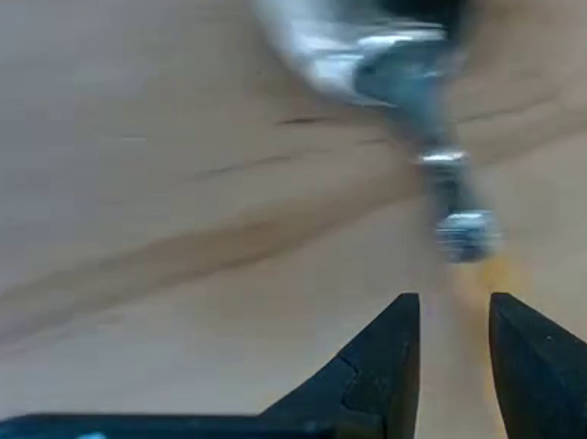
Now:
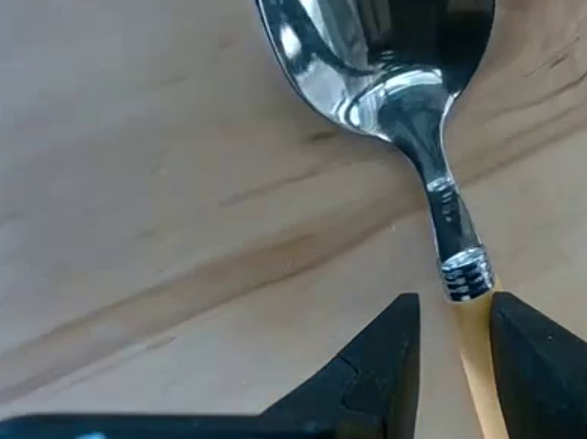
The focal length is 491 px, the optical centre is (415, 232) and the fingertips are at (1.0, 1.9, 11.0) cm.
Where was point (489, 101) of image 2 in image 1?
[466, 105]
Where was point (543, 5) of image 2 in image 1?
[518, 20]
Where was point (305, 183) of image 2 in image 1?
[282, 163]
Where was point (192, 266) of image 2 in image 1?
[154, 240]
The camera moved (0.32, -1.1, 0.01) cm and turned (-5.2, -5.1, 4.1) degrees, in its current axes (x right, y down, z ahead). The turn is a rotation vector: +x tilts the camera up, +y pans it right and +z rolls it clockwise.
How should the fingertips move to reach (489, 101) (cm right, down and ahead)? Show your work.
In image 1: (466, 105)
Lens distortion: small
Without the rotation = (466, 105) rotated by (5.2, 5.1, -4.1) degrees = (502, 49)
Parallax in y = 49 − 101 = -52 px
Pixels from centre = 49 − 232 = -183 px
Depth = (focal length × move down − pixels from centre × move ahead) ÷ parallax = (491 × (-1.1) − (-183) × 0.01) ÷ (-52) = (-540.1 − (-1.83)) ÷ (-52) = -538.27 ÷ (-52) = 10.4 cm
Right of the camera = (x − centre x) × depth ÷ focal length = (489 − 415) × 10.4 ÷ 491 = 1.6 cm
Down from the camera = (y − centre y) × depth ÷ focal length = (101 − 232) × 10.4 ÷ 491 = -2.8 cm
Offset = (right, down, depth) − fingertips = (1.6, -2.8, 10.4) − (1.0, 1.9, 11.0) = (0.6, -4.7, -0.6) cm
Between the fingers? no
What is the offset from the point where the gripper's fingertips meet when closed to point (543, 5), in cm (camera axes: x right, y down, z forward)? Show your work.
In image 1: (518, 20)
Lens distortion: small
Without the rotation = (518, 20) rotated by (5.2, 5.1, -4.1) degrees = (552, -50)
Parallax in y = -50 − 5 = -55 px
Pixels from centre = -50 − 232 = -282 px
Depth = (focal length × move down − pixels from centre × move ahead) ÷ parallax = (491 × (-1.1) − (-282) × 0.01) ÷ (-55) = (-540.1 − (-2.82)) ÷ (-55) = -537.28 ÷ (-55) = 9.8 cm
Right of the camera = (x − centre x) × depth ÷ focal length = (543 − 415) × 9.8 ÷ 491 = 2.6 cm
Down from the camera = (y − centre y) × depth ÷ focal length = (5 − 232) × 9.8 ÷ 491 = -4.5 cm
Offset = (right, down, depth) − fingertips = (2.6, -4.5, 9.8) − (1.0, 1.9, 11.0) = (1.6, -6.4, -1.2) cm
Between the fingers? no
